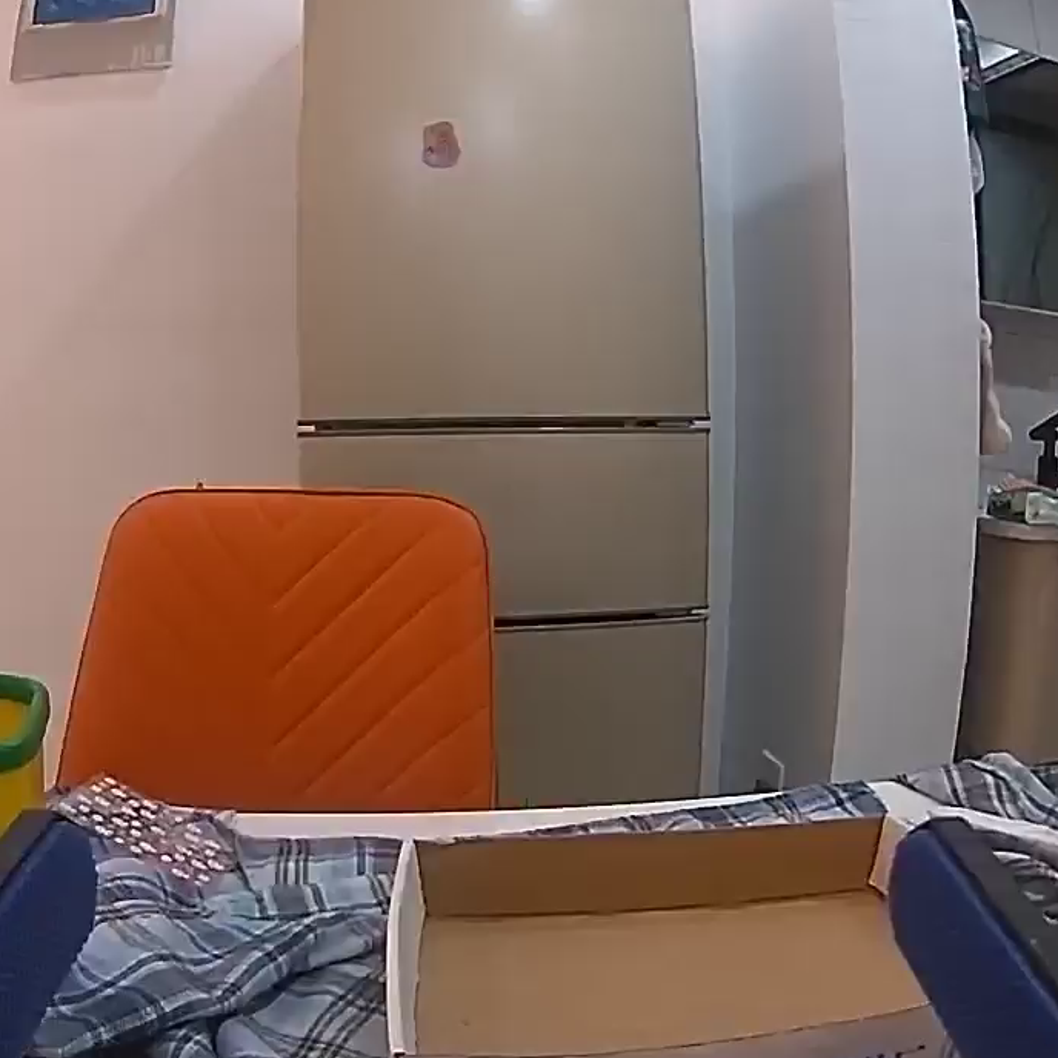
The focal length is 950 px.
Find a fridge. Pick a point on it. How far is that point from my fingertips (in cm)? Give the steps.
Where the fingertips would meet: pixel (484, 792), depth ≈ 13.1 cm
Fridge: pixel (502, 168), depth ≈ 111.8 cm
Ahead = object depth - fingertip depth = 111.8 - 13.1 = 98.7 cm
Right of the fingertips ≈ 2.1 cm
Down from the fingertips ≈ -50.7 cm
Total distance = sqrt(ahead^2 + right^2 + down^2) = sqrt(98.7^2 + 2.1^2 + (-50.7)^2) = 111.0 cm
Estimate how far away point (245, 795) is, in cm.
73.3
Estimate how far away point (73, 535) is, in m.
1.598
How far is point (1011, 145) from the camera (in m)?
1.675
